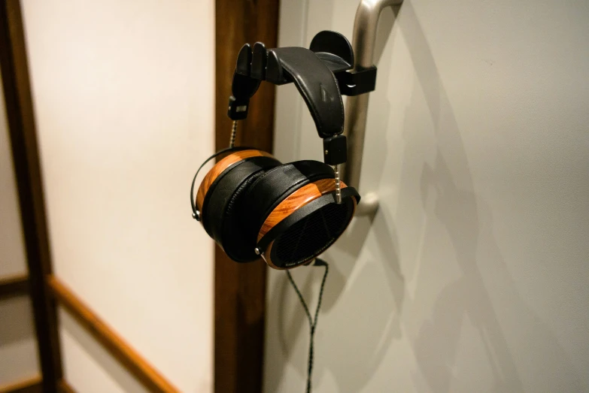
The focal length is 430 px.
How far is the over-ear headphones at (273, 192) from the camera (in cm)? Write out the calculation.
Opposite edges: (279, 47), (279, 270)
Real size ≈ 25.3 cm
Size in the image = 270 - 47 = 223 px
Distance from the camera = focal length * real size / size in the image = 430 * 25.3 / 223 = 48.8 cm
